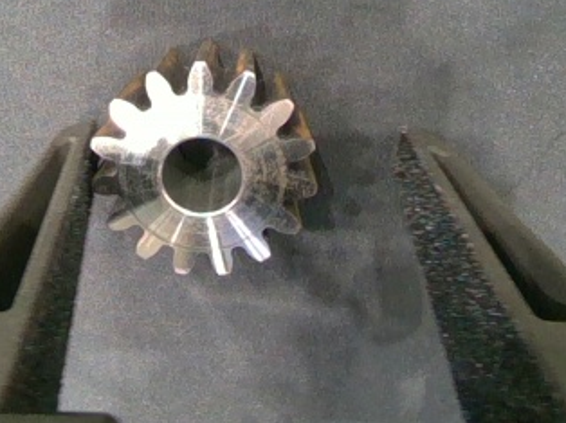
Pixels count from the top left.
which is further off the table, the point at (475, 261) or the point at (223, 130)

The point at (475, 261) is higher.

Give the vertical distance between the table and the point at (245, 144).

It's 24 mm up.

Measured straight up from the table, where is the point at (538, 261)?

It's 44 mm up.

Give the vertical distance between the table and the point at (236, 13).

It's 0 mm up.

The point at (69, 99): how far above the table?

It's 0 mm up.

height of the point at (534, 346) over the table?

Its height is 61 mm.

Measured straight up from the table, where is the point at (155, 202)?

Its height is 25 mm.

